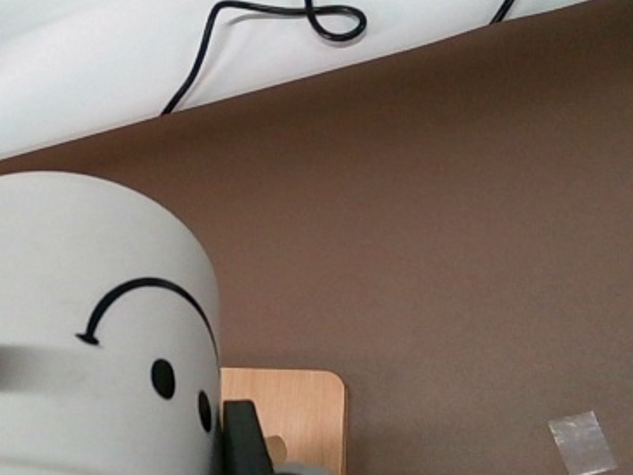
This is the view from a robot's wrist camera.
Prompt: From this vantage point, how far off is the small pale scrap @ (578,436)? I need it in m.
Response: ~0.35 m

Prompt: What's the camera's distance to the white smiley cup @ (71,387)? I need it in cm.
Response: ~11 cm

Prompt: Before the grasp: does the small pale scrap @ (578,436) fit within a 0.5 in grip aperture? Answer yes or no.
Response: No

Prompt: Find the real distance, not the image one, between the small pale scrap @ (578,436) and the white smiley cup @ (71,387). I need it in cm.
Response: ~33 cm

